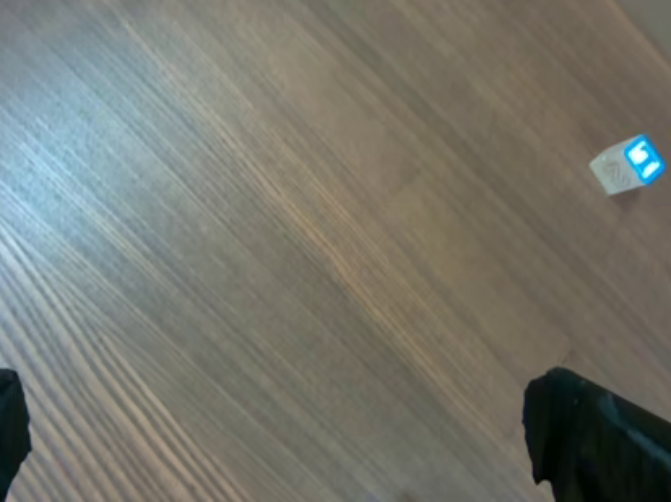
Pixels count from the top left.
**Tell me the gap between the fingertips and the blue-faced cube @ [629, 166].**
My estimate: 391 mm.

